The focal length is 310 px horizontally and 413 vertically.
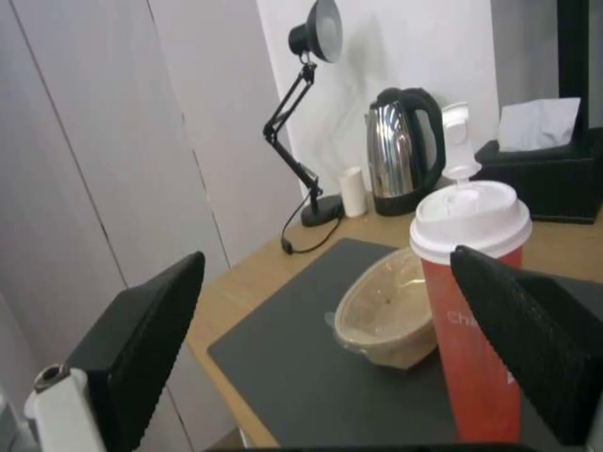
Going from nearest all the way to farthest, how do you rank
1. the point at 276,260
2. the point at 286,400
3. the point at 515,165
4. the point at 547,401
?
the point at 547,401 < the point at 286,400 < the point at 515,165 < the point at 276,260

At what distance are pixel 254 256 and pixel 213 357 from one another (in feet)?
1.205

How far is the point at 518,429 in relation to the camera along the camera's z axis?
279mm

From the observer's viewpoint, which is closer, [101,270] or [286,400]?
[286,400]

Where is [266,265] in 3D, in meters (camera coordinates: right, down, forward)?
(-0.098, 0.082, 0.840)

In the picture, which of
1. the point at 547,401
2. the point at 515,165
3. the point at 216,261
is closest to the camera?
the point at 547,401

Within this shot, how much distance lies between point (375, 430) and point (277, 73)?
1.194 meters

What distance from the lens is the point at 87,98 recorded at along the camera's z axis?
1.111 metres

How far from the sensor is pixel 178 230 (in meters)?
1.289

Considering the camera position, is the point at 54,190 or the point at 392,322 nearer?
the point at 392,322

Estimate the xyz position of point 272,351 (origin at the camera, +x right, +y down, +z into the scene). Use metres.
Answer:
(-0.051, 0.166, 0.535)

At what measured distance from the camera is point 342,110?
1.064m

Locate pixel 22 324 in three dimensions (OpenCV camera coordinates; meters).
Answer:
(-1.034, 0.277, 1.121)

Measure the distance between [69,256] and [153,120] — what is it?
501 mm

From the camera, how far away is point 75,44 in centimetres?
107.8

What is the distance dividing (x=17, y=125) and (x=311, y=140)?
3.427 ft

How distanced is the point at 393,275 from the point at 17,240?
1.308m

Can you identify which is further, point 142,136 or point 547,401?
point 142,136

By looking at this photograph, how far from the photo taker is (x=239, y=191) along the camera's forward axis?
1.369 meters

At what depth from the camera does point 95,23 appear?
42.96 inches

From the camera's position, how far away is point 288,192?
1.457 metres

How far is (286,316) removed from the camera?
1.992ft

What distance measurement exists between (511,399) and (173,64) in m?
1.310
